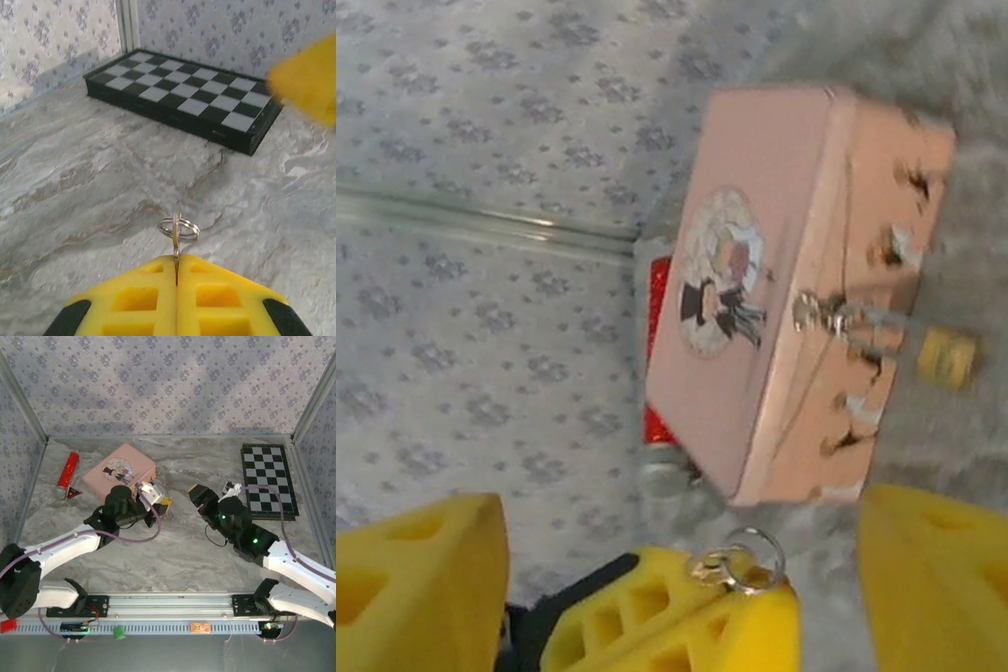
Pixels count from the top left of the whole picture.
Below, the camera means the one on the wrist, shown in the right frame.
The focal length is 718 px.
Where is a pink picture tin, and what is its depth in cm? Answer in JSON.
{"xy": [792, 282], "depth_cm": 38.7}
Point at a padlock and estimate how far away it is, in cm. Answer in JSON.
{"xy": [944, 352], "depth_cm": 36.6}
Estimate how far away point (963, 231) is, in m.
0.394
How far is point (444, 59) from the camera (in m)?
0.687
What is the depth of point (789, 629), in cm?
16.2
